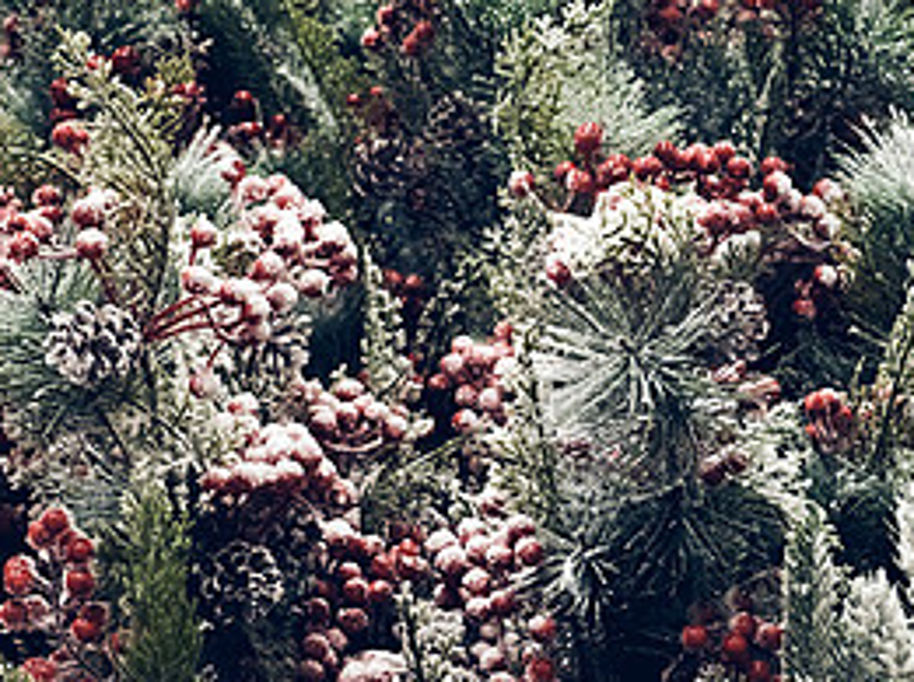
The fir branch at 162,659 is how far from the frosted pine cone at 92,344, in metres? 0.19
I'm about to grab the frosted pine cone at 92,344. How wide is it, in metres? 0.05
